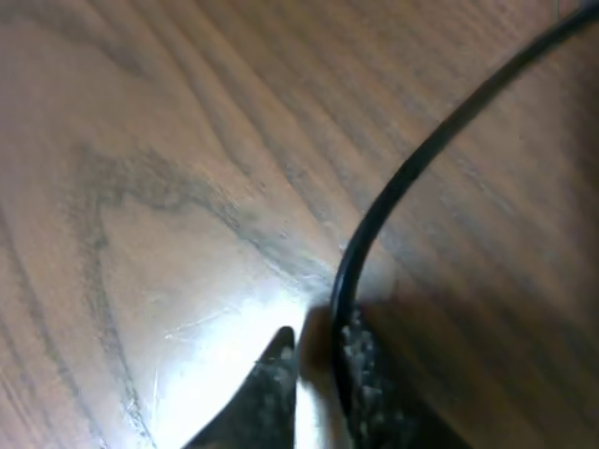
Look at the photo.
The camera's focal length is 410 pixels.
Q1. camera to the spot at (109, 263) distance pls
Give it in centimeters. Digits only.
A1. 11.9

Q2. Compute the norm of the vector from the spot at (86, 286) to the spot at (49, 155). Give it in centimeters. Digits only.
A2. 4.3

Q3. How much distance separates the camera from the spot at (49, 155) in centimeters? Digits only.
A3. 12.7

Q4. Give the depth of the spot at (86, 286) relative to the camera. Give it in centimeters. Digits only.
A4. 12.1

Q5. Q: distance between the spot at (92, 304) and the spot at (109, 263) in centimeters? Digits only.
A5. 1.3

